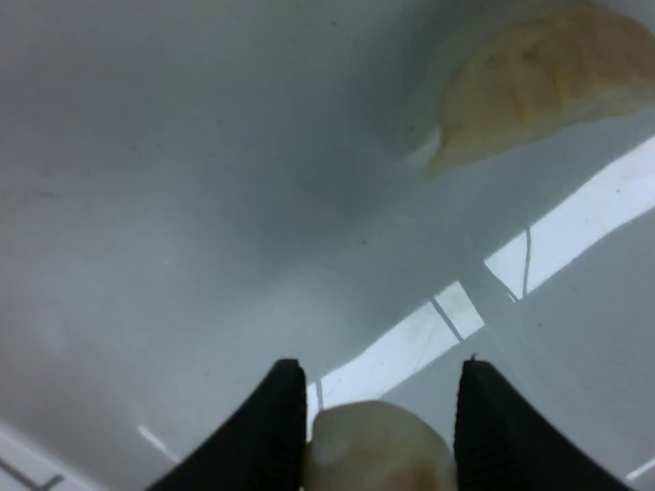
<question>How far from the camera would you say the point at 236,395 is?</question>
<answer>That's 0.146 m.</answer>
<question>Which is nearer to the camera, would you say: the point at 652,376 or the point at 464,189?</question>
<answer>The point at 464,189 is closer.</answer>
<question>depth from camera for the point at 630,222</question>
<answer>0.146 m or so.</answer>
